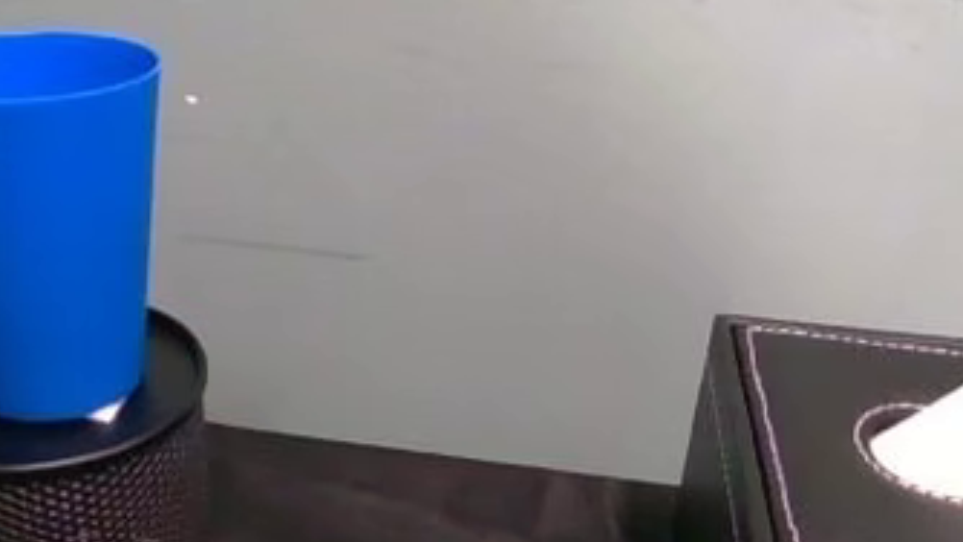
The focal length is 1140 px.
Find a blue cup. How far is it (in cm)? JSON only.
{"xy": [18, 128], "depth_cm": 22.9}
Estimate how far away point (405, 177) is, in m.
0.667
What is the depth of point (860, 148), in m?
0.605
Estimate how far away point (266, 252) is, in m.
0.711
